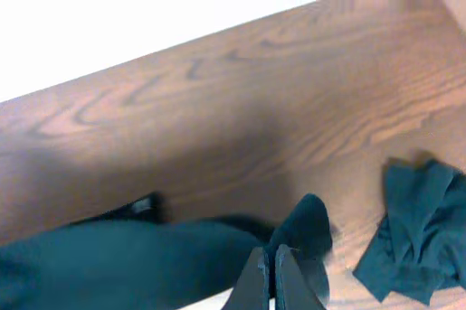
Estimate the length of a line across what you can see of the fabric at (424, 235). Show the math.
True size ≈ 18.2 cm
Edges: (415, 169), (432, 293)
Size in pixels = √((432 - 415)² + (293 - 169)²) = 125 px
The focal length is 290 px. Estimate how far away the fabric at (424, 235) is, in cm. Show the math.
Distance from the camera = focal length · true size / size in pixels = 290 · 18.2 / 125 = 42.2 cm
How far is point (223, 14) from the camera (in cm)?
59.0
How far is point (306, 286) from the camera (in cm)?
6.6
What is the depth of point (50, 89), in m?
0.613
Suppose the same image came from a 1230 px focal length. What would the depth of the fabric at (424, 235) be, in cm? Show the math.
Distance from the camera = focal length · true size / size in pixels = 1230 · 18.2 / 125 = 179.1 cm
